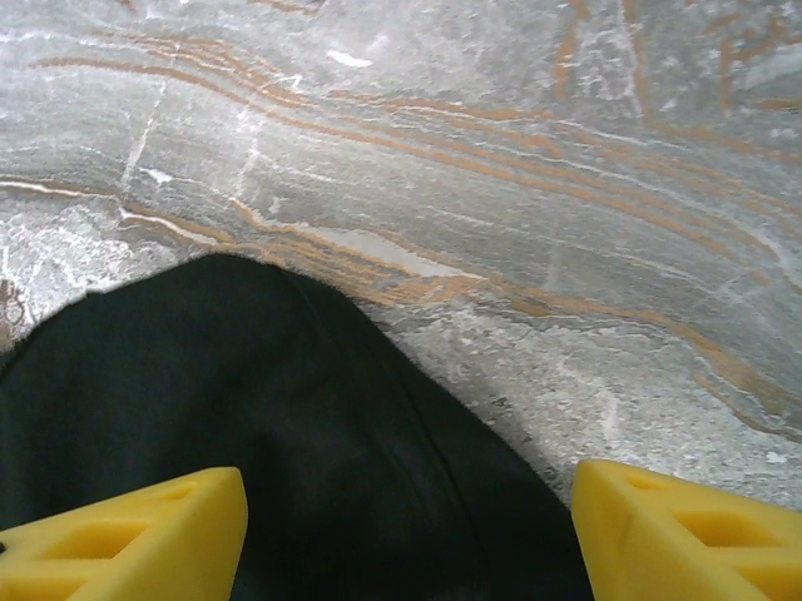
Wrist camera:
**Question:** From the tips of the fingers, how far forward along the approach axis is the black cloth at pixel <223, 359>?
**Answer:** 1.6 inches.

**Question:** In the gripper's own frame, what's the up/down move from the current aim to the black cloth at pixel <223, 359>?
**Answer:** 0.1 inches up.

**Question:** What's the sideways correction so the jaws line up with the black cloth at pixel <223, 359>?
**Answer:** 1.9 inches left.

